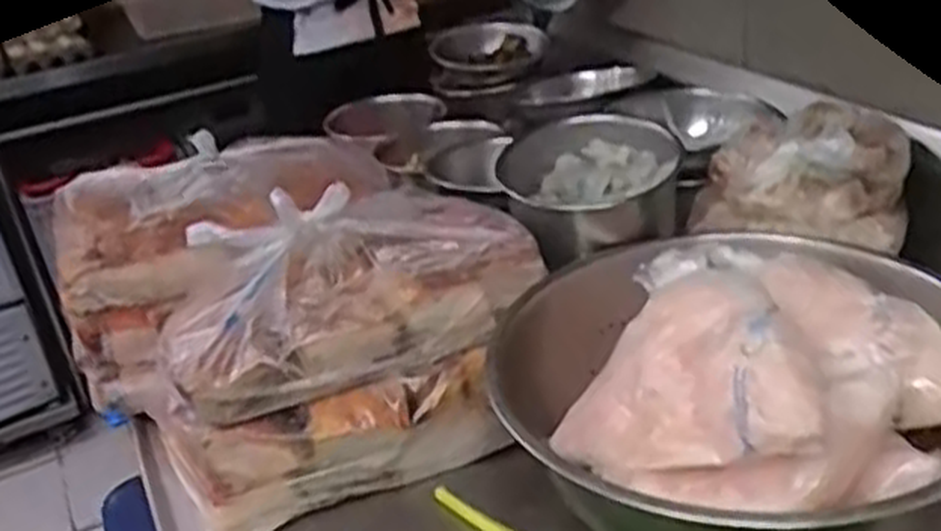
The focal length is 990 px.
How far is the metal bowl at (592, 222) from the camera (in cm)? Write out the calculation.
Endpoints: (495, 175), (677, 175)
True size ≈ 15.7 cm
Size in the image = 677 - 495 = 182 px
Distance from the camera = focal length * true size / size in the image = 990 * 15.7 / 182 = 85.4 cm
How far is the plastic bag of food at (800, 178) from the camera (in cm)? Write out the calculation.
Endpoints: (695, 195), (907, 219)
True size ≈ 18.3 cm
Size in the image = sqrt((907 - 695)^2 + (219 - 195)^2) = 213 px
Distance from the camera = focal length * true size / size in the image = 990 * 18.3 / 213 = 85.1 cm
